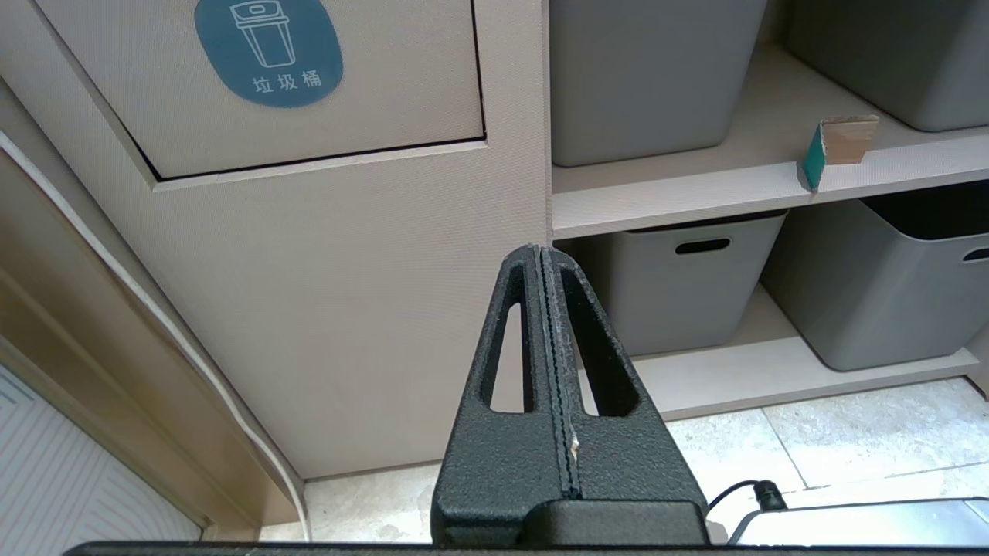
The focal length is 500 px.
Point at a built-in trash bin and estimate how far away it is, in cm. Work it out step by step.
Location: (372, 78)
Edge pixels: (99, 89), (479, 89)
Span in pixels = 479 − 99 = 380 px
Real span ≈ 29.7 cm
Distance = focal length × real span / span in pixels = 500 × 29.7 / 380 = 39.1 cm
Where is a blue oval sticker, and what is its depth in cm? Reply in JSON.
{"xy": [269, 50], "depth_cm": 38.0}
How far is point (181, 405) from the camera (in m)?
0.60
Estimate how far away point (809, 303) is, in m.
0.85
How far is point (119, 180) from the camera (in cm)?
43.2
